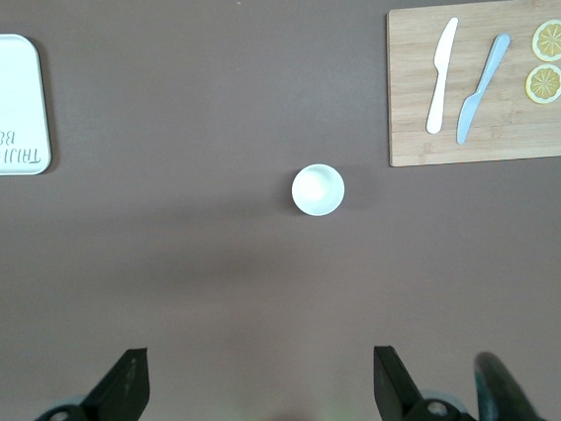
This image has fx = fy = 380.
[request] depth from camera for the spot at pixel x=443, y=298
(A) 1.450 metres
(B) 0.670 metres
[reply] (B)
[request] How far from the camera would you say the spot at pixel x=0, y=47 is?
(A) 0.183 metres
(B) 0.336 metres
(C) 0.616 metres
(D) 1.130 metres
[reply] (C)
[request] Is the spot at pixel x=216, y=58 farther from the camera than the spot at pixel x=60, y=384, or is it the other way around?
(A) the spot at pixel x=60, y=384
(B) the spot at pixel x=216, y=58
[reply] (A)
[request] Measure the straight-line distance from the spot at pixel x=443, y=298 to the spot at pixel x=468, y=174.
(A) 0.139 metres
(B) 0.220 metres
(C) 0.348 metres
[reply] (B)
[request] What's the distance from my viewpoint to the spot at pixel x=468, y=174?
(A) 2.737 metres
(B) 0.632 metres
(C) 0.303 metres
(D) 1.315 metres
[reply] (B)
